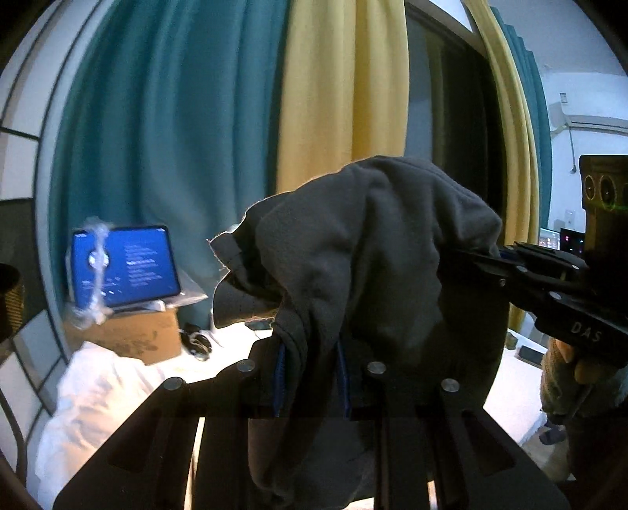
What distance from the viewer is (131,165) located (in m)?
0.408

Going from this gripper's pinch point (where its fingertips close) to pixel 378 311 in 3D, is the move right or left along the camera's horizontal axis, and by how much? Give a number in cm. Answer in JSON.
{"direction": "right", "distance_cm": 3.3}

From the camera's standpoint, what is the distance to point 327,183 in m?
0.112

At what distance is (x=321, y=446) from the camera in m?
0.090

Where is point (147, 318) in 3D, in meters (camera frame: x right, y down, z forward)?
(-0.313, 0.113, 0.370)

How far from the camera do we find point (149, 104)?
356mm

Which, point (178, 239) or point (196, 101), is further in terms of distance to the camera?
point (178, 239)

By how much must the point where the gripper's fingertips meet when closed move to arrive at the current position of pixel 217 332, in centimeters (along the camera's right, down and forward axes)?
(-24.3, 15.2, 43.4)

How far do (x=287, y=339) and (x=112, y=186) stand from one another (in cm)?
59.2

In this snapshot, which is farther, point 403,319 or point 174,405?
point 403,319

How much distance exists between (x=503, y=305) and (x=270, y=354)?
5.28 inches

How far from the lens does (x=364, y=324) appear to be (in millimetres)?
113

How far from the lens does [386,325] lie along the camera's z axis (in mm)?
112

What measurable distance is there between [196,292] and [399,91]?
707mm

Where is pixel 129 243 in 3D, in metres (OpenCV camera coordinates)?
(-0.372, -0.033, 0.387)

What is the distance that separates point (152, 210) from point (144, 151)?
0.456 feet

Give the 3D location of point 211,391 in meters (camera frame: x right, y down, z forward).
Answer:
(-0.031, 0.041, 0.062)

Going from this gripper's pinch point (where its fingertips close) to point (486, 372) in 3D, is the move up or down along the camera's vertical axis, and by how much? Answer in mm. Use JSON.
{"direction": "down", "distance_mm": 39}

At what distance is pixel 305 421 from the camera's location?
3.60 inches

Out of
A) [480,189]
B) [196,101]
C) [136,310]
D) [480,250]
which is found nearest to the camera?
[480,250]

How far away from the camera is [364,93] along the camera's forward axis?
543mm

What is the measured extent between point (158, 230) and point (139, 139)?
21.9 cm

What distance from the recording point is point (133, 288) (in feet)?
1.194

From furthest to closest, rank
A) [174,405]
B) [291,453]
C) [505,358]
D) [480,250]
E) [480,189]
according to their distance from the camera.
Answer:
[480,189] > [505,358] > [480,250] > [291,453] > [174,405]

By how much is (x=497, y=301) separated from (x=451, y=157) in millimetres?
1258

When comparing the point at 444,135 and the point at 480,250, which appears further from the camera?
the point at 444,135

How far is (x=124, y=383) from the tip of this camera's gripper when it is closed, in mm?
379
